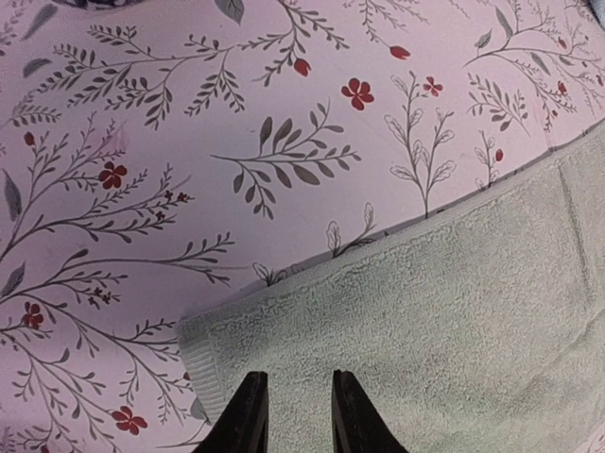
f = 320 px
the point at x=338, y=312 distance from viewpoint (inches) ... 5.7
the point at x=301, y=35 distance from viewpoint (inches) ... 5.9
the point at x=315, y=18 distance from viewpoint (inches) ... 6.0
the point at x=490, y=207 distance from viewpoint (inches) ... 6.2
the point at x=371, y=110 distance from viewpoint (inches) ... 6.0
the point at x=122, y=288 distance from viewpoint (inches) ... 5.3
